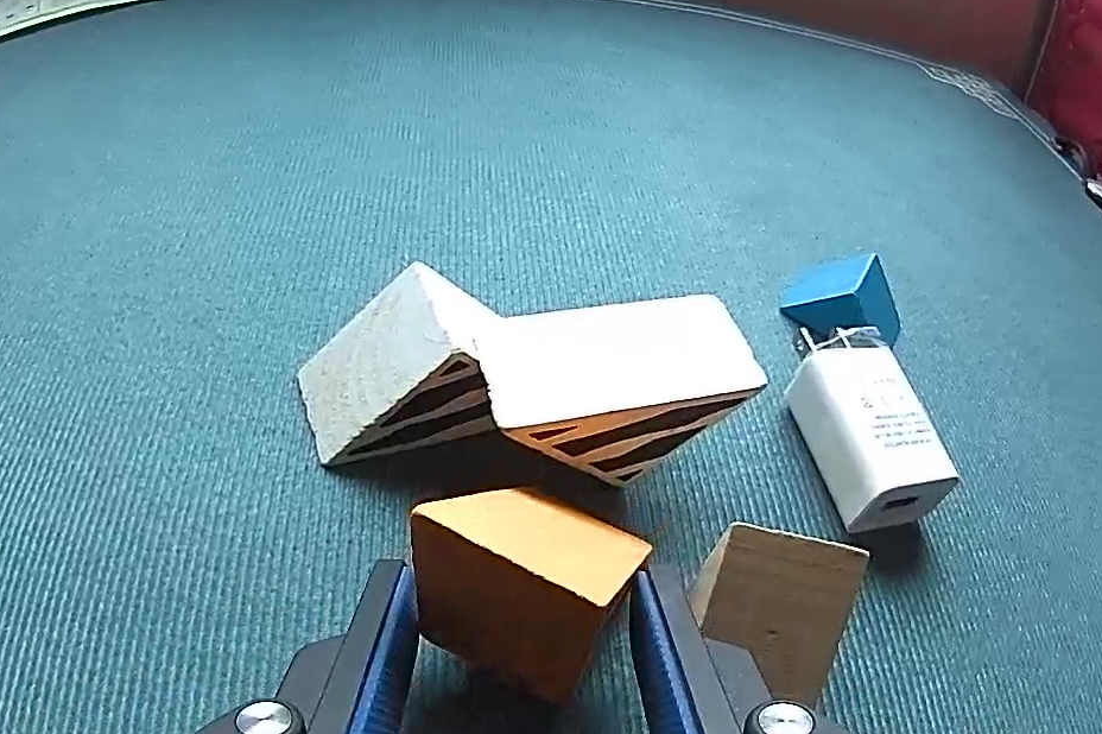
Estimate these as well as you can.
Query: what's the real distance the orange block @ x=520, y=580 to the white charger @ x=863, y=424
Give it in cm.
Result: 10.3 centimeters
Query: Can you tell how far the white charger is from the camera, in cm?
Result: 15.9 centimeters
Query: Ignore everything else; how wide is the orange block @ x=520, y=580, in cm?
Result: 3.1 centimeters
